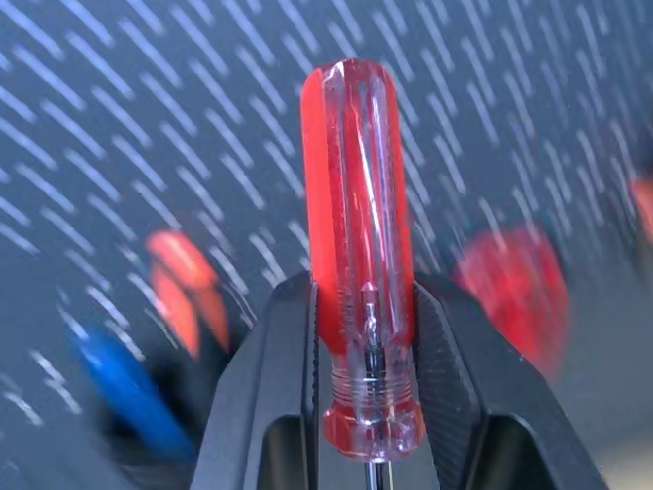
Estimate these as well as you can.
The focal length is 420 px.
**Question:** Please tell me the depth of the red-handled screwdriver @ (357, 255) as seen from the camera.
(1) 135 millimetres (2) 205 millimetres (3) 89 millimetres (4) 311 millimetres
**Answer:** (3)

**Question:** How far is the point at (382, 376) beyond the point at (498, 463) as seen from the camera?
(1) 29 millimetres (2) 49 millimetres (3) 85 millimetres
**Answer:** (1)

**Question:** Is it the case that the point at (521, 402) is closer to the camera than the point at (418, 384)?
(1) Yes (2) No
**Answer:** (1)

